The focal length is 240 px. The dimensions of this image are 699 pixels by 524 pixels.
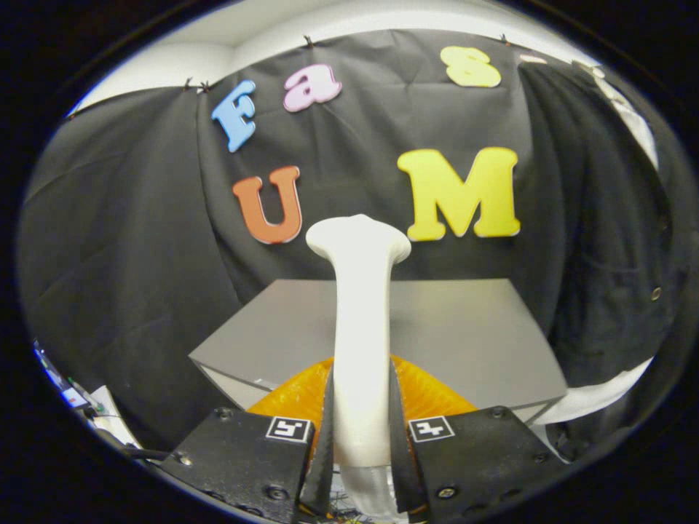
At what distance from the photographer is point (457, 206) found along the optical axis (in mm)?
625

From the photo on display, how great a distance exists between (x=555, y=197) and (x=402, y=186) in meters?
0.47

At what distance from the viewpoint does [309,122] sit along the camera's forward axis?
610mm

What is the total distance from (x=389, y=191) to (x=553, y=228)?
518mm

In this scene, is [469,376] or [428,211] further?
[428,211]

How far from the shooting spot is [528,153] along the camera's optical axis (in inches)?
18.95

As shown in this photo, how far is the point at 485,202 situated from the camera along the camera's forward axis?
1.944 ft

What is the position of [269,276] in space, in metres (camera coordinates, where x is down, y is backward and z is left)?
(0.060, -0.854, 0.303)

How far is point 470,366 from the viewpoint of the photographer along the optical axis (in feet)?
0.71

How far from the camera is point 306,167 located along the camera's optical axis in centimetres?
68.4

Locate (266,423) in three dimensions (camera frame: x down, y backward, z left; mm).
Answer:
(67, -61, 32)

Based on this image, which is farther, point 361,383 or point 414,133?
point 414,133

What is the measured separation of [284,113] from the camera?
0.60m

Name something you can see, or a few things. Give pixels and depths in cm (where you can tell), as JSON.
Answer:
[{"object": "white garment steamer", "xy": [362, 321]}, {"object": "grey table", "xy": [476, 342], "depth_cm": 25.4}]

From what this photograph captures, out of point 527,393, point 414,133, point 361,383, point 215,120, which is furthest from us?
point 215,120

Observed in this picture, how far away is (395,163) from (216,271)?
2.622 feet

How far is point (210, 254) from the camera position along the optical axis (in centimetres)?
81.5

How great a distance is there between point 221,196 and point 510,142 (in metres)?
1.01
